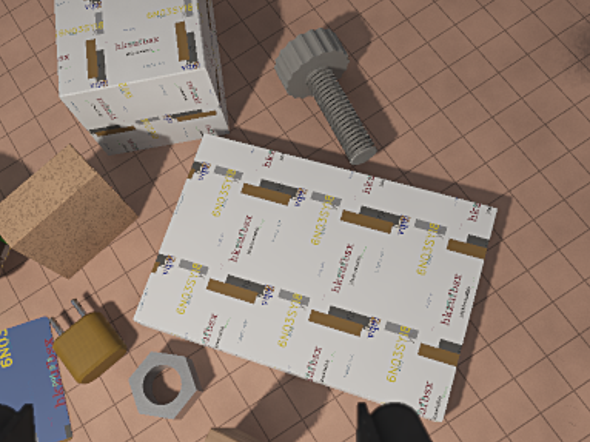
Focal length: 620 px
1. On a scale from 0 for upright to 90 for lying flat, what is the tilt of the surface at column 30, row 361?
90°
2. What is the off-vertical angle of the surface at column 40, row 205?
89°
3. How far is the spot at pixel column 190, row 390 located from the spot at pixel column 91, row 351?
6.8 cm
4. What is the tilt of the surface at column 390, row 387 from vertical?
90°
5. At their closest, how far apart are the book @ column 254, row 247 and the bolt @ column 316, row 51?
0.5 cm
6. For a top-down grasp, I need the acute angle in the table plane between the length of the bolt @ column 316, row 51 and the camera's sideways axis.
64°
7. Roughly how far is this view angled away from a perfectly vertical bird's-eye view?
19°
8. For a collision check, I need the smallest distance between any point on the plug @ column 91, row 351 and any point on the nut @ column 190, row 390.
1.7 cm
